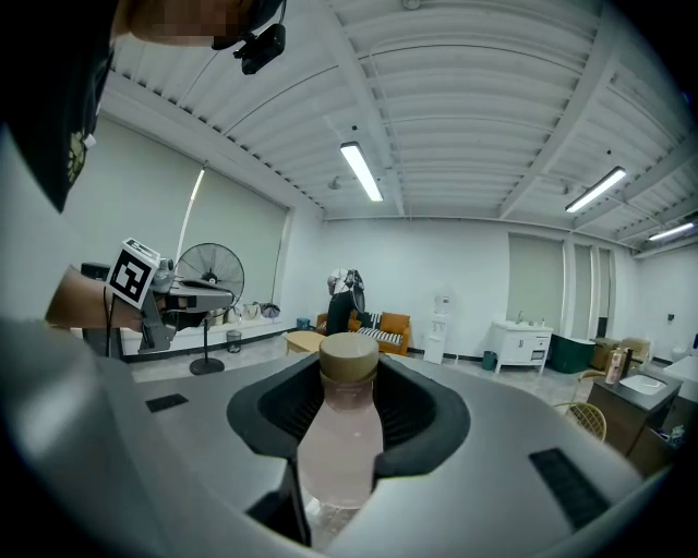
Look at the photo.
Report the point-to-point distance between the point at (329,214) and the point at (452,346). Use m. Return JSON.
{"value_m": 3.90}

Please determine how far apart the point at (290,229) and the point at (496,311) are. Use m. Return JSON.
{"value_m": 4.21}

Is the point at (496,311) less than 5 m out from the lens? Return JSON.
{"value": true}

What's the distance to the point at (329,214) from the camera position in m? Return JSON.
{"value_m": 3.92}

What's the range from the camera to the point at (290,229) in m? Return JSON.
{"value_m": 3.12}

